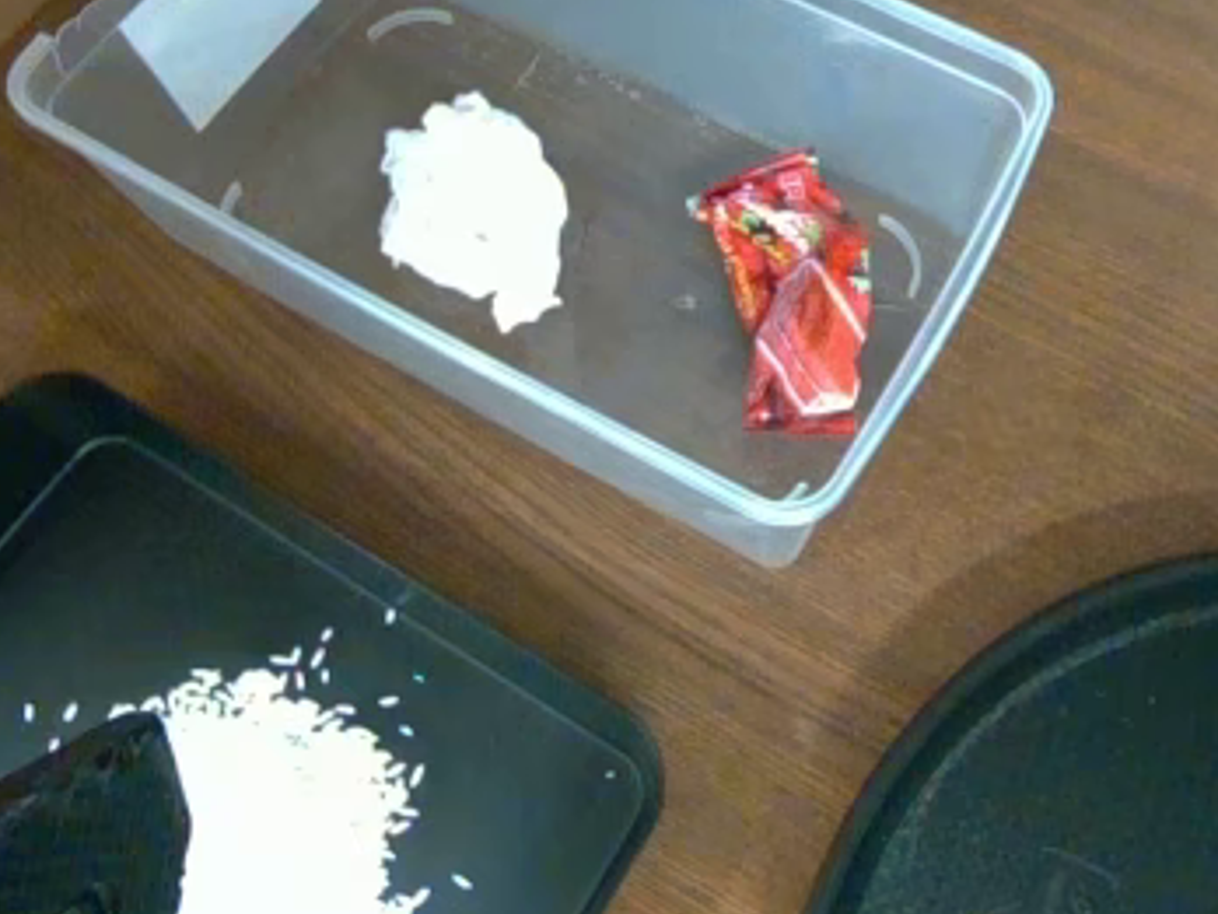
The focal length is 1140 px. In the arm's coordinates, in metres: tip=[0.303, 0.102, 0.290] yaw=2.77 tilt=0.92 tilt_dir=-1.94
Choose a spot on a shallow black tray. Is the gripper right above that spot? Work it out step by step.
Shallow black tray: at (85, 569)
Where the gripper would land: (744, 886)
Gap right in the picture ≈ -0.235 m
Gap up in the picture ≈ 0.098 m
Picture right, in the arm's axes = (cos(yaw), sin(yaw)) = (cos(2.77), sin(2.77)) = (-0.932, 0.363)
Picture up, in the arm's axes = (-sin(yaw), cos(yaw)) = (-0.363, -0.932)
Move = gap right · picture right + gap up · picture up = -0.235 · (-0.932, 0.363) + 0.098 · (-0.363, -0.932) = (0.183, -0.177) m
New position = tip + move = (0.303, 0.102) + (0.183, -0.177) = (0.486, -0.075) m
Length of the move = √(0.183² + (-0.177)²) = 0.255 m
Lined up (within 0.02 m)? 0.255 ≥ 0.02, so no
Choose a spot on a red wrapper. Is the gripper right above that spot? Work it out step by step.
Red wrapper: at (785, 229)
Where the gripper would land: (744, 886)
Gap right in the picture ≈ 0.013 m
Gap up in the picture ≈ 0.224 m
Picture right, in the arm's axes = (cos(yaw), sin(yaw)) = (cos(2.77), sin(2.77)) = (-0.932, 0.363)
Picture up, in the arm's axes = (-sin(yaw), cos(yaw)) = (-0.363, -0.932)
Move = gap right · picture right + gap up · picture up = 0.013 · (-0.932, 0.363) + 0.224 · (-0.363, -0.932) = (-0.093, -0.204) m
New position = tip + move = (0.303, 0.102) + (-0.093, -0.204) = (0.210, -0.102) m
Length of the move = √((-0.093)² + (-0.204)²) = 0.224 m
Lined up (within 0.02 m)? 0.224 ≥ 0.02, so no
